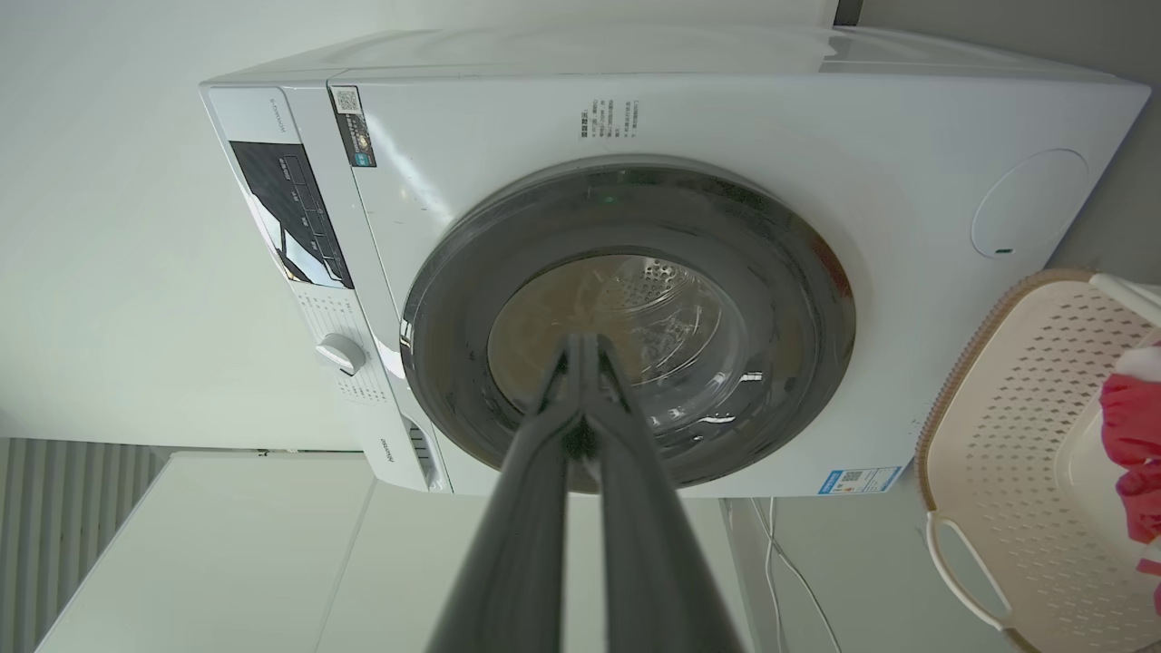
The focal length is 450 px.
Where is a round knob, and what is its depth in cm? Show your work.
Location: (340, 352)
Endpoints: (325, 337), (357, 369)
Span in the image = sqrt((357 - 325)**2 + (369 - 337)**2) = 45 px
Real span ~ 5.2 cm
Depth = focal length * real span / span in the image = 450 * 5.2 / 45 = 52.0 cm
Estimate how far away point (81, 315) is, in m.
1.383
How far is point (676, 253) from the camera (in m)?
0.425
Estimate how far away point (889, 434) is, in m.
0.619
